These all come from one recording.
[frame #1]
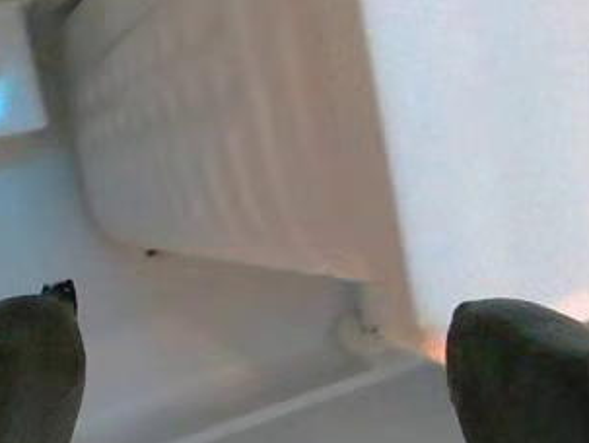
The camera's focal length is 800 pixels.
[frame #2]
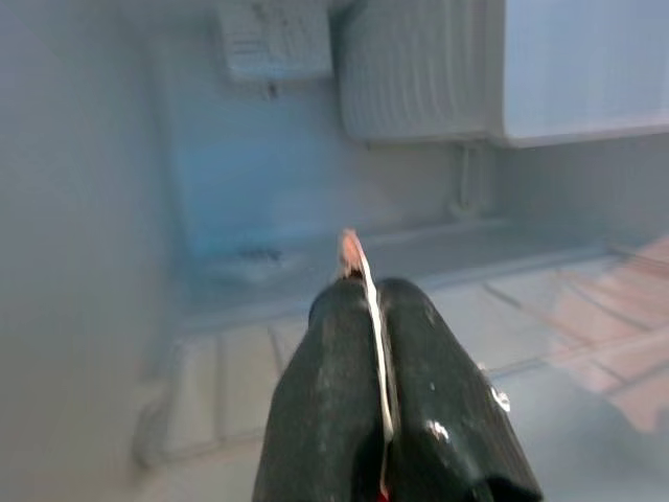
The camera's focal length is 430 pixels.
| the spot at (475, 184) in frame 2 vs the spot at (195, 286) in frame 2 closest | the spot at (195, 286) in frame 2 |
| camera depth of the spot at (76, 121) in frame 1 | 33 centimetres |
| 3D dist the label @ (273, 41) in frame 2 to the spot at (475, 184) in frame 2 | 24 centimetres |
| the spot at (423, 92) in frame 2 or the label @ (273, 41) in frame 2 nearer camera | the spot at (423, 92) in frame 2 |
